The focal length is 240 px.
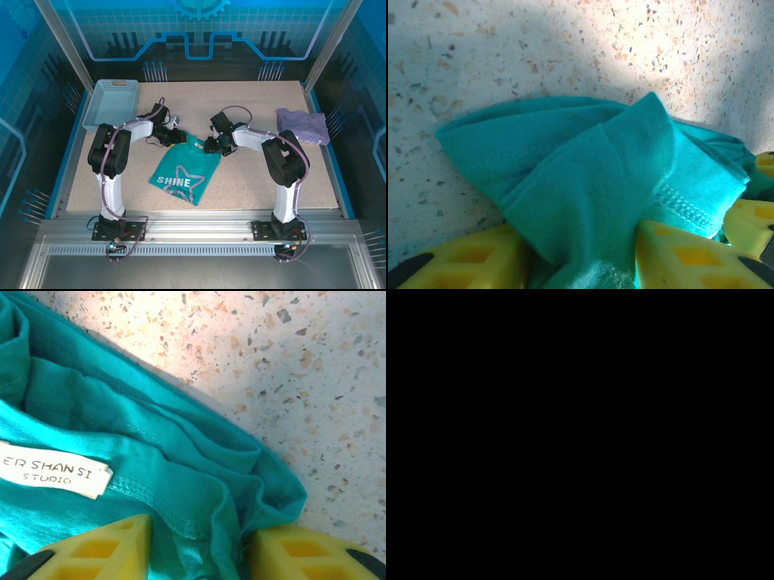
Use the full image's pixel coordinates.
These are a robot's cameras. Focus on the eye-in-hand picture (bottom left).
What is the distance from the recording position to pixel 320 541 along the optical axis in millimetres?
67

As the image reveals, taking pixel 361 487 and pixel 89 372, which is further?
pixel 89 372

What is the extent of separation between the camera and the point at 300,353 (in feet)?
0.247

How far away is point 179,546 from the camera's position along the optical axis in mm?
84

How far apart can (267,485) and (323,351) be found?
47 mm

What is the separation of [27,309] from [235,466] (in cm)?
11.0

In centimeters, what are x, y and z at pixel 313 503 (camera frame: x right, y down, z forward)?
(4.2, 2.3, 8.3)

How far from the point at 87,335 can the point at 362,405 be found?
106 millimetres

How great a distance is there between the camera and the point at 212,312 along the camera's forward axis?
0.269 feet

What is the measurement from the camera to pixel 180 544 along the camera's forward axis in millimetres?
84

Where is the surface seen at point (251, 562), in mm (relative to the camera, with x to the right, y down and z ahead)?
(20, 43, 80)

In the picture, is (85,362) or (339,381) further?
(85,362)

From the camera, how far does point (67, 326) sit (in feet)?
0.324

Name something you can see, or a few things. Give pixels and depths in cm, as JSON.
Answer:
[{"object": "pale tag", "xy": [54, 468], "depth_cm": 9.1}]

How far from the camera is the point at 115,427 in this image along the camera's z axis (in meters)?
0.093

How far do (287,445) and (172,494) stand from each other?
4.4 cm

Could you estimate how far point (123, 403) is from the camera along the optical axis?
90 mm
